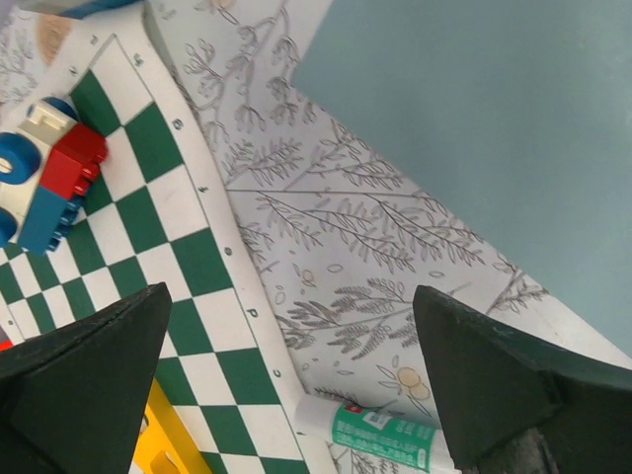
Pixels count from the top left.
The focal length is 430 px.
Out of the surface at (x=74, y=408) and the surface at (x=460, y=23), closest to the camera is the surface at (x=74, y=408).
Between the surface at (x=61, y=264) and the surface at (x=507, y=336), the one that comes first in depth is the surface at (x=507, y=336).
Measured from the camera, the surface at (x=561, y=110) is 144 mm away.
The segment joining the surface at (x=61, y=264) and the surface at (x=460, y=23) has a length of 320 mm.
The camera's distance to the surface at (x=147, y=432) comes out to 305 mm.
